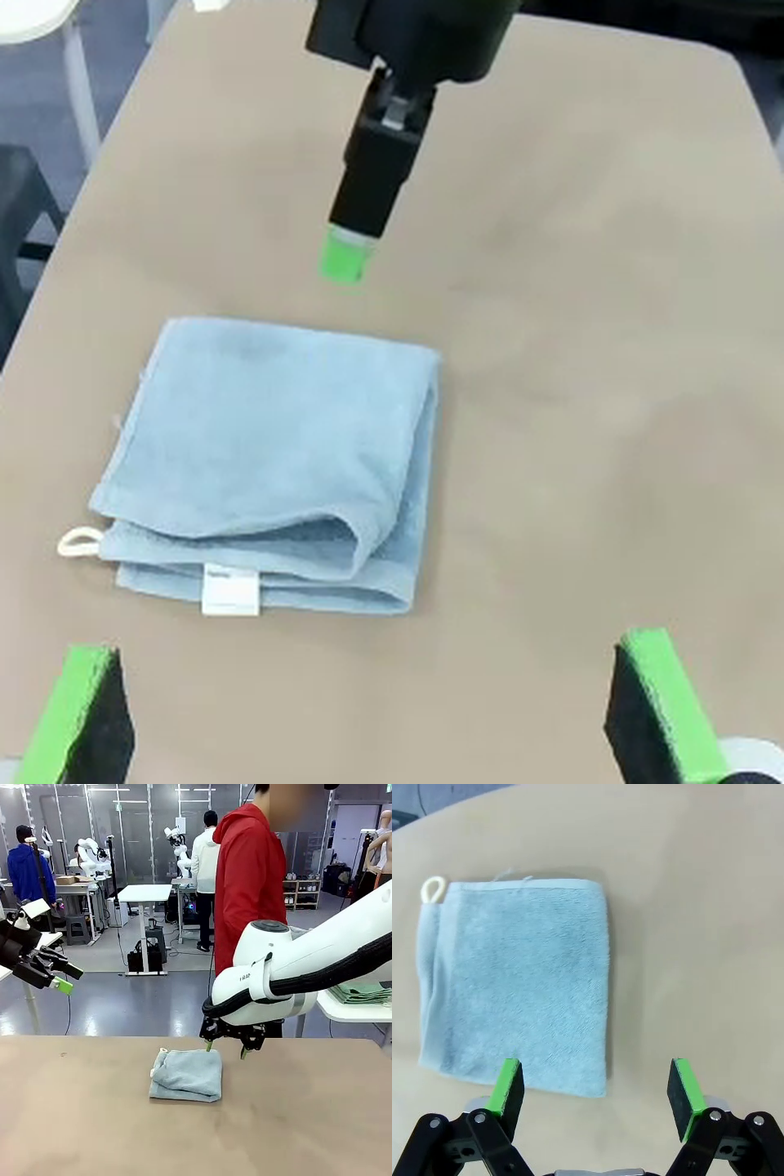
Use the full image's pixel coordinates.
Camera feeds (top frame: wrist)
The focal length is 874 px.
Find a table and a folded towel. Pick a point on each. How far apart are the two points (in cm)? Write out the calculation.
Table: at (684, 407), depth ≈ 55.8 cm
Folded towel: at (287, 462), depth ≈ 52.0 cm
Offset across the image ≈ 26.2 cm
Depth offset = 55.8 − 52.0 = 3.8 cm
Distance = √(offset across the image² + depth offset²) = √(26.2² + 3.8²) = 26.5 cm
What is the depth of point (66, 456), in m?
0.519
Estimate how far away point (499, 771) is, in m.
0.422
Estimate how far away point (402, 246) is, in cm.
63.1
